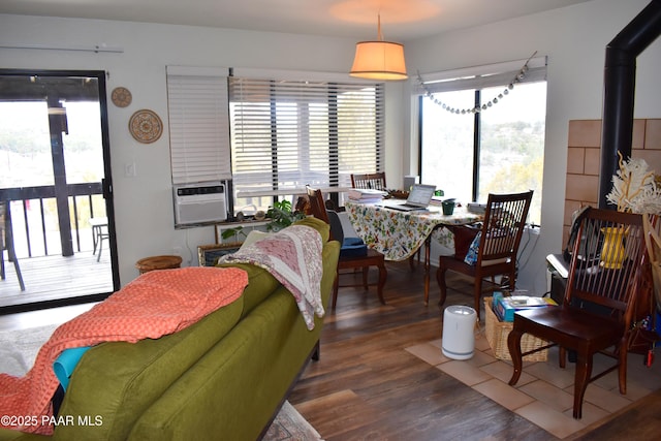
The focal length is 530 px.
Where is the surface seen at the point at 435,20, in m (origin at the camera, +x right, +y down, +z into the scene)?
(0.93, -1.77, 4.65)

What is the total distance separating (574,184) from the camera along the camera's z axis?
4.22m

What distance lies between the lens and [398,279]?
523 centimetres

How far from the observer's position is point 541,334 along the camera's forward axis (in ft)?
9.02

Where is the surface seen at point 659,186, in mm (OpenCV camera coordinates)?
(2009, -208, 3209)

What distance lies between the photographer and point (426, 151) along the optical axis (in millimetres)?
5941

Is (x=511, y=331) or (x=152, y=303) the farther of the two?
(x=511, y=331)

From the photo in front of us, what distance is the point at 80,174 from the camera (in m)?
4.77

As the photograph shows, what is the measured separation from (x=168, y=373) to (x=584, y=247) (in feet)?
9.02

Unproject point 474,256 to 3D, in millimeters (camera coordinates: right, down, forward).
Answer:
(1100, 276, 4012)

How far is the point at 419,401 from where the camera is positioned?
2.87m

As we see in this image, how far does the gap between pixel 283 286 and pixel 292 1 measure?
97.8 inches

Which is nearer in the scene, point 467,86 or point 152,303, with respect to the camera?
point 152,303

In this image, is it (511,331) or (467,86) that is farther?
(467,86)

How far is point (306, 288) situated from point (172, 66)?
325 cm

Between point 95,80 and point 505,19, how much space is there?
3.66 meters

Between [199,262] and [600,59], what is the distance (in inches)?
151

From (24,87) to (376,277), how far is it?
3.60m

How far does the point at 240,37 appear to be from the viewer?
5.07 m

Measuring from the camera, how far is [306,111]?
219 inches

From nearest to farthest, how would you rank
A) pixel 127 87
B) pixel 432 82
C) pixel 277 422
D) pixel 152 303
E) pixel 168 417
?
1. pixel 168 417
2. pixel 152 303
3. pixel 277 422
4. pixel 127 87
5. pixel 432 82

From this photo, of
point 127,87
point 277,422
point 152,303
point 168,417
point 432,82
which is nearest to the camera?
point 168,417

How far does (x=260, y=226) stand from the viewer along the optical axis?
5387mm
